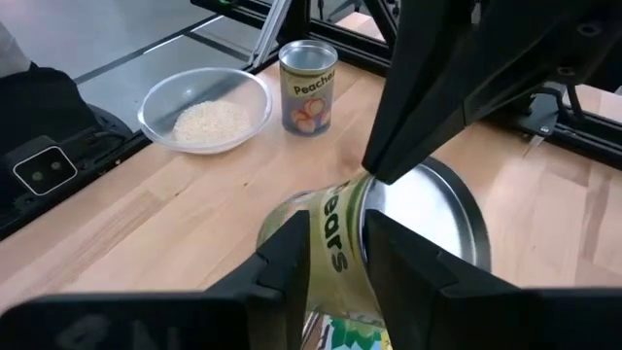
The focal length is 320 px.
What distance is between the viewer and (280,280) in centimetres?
6.0

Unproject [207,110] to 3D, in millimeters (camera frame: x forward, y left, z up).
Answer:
(419, 137, 86)

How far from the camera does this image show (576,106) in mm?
415

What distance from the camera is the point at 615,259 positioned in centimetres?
31.3

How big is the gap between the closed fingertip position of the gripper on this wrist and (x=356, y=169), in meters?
0.276

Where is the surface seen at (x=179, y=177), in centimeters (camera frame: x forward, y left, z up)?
(36.2, 15.1, -0.3)

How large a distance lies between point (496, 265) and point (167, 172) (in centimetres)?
36.5

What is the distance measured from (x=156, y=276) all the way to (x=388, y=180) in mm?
259

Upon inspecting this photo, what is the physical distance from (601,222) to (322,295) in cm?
38.8

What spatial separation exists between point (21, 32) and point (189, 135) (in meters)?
2.645

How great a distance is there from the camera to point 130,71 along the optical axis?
6.251ft

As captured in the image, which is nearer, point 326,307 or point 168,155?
point 326,307

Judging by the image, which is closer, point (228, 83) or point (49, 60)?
point (228, 83)

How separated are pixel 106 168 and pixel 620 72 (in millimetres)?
840

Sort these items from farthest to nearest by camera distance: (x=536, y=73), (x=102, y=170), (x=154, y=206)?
(x=102, y=170)
(x=154, y=206)
(x=536, y=73)

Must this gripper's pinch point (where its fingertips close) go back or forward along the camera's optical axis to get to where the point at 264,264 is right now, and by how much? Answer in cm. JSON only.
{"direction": "back", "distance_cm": 4.3}

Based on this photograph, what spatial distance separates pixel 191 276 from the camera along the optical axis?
28.7 cm

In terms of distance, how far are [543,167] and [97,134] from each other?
54.2 centimetres

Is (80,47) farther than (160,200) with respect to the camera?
Yes

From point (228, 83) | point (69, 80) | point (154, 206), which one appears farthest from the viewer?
point (69, 80)

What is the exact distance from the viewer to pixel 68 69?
6.138 ft

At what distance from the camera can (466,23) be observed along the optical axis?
0.109m

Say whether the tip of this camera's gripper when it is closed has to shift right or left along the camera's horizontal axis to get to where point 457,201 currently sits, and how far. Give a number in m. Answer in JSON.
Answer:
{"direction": "right", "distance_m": 0.053}

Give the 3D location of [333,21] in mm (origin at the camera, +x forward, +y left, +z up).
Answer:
(630, -47, 307)

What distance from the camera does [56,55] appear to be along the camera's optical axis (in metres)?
1.954

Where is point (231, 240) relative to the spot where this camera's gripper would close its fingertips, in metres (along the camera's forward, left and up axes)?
(0.203, 0.088, -0.047)

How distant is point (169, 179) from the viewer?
360 millimetres
